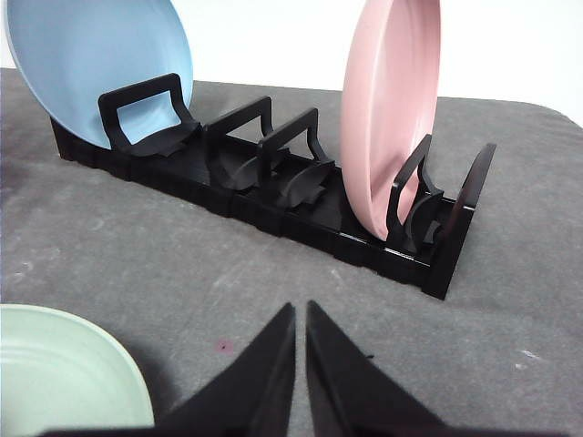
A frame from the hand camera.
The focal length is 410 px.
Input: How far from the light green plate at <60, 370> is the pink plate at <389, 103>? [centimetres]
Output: Around 29.7 centimeters, point to point.
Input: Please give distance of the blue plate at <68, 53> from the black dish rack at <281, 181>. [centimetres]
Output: 23.3 centimeters
